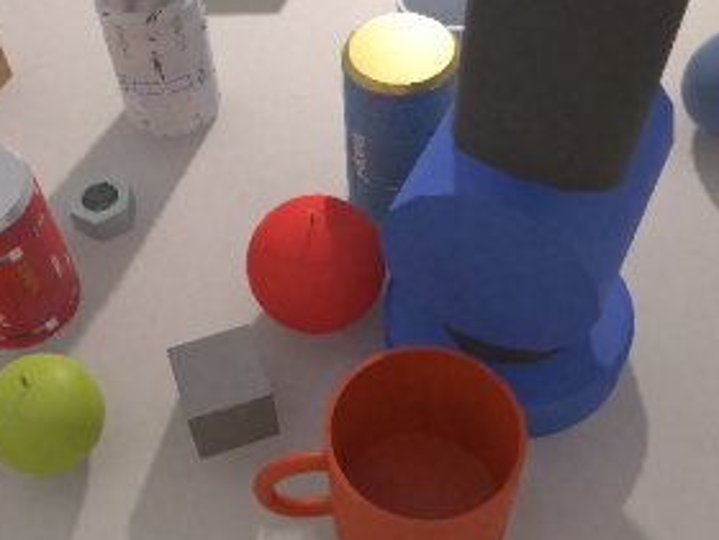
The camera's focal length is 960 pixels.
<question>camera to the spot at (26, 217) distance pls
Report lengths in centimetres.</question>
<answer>Depth: 50 centimeters.</answer>
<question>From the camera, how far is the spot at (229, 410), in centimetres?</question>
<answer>49 centimeters or so.</answer>
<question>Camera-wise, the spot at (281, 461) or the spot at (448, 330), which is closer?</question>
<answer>The spot at (281, 461) is closest.</answer>
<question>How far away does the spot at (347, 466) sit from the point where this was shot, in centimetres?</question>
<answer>Roughly 51 centimeters from the viewpoint.</answer>
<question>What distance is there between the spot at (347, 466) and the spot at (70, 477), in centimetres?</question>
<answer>They're about 15 centimeters apart.</answer>
